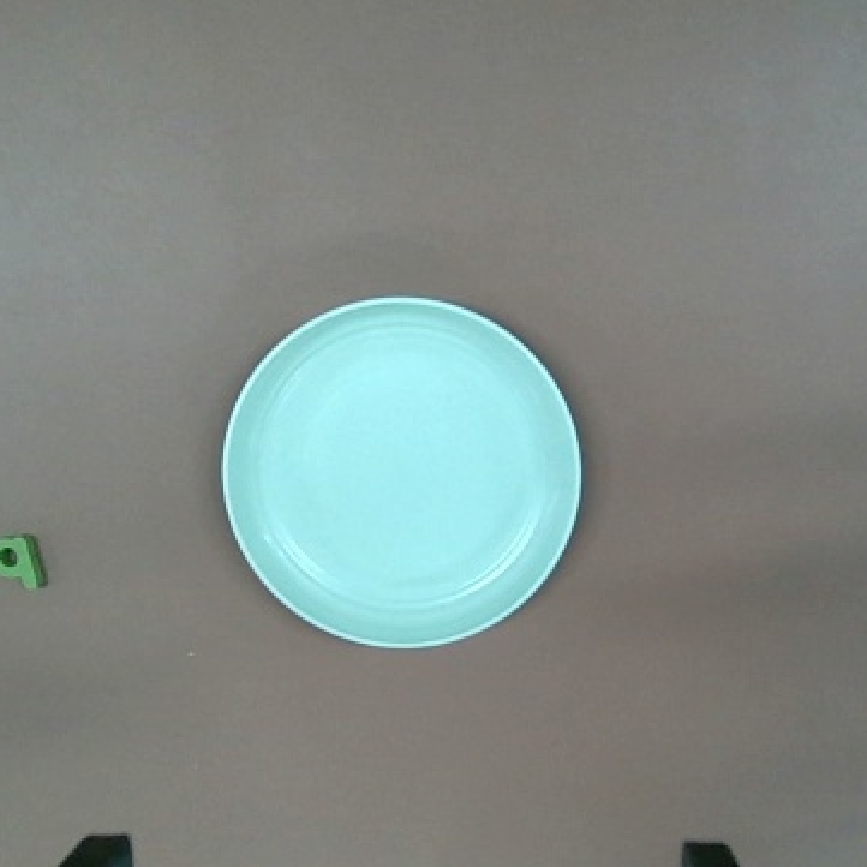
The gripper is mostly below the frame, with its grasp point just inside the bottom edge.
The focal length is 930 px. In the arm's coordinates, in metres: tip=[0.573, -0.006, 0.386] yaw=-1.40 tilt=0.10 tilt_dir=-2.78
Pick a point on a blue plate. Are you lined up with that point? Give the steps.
Blue plate: pixel (404, 467)
Where the gripper would land: (437, 484)
Offset right in the image ≈ -0.018 m
Offset up in the image ≈ 0.011 m
Image right, in the arm's axes = (cos(yaw), sin(yaw)) = (cos(-1.40), sin(-1.40)) = (0.170, -0.985)
Image up, in the arm's axes = (-sin(yaw), cos(yaw)) = (0.985, 0.170)
Move = offset right × image right + offset up × image up = -0.018 × (0.170, -0.985) + 0.011 × (0.985, 0.170) = (0.008, 0.020) m
Goal = tip + move = (0.573, -0.006) + (0.008, 0.020) = (0.581, 0.014) m
Length of the move = √(0.008² + 0.020²) = 0.022 m
Lined up (within 0.02 m)? 0.022 ≥ 0.02, so no
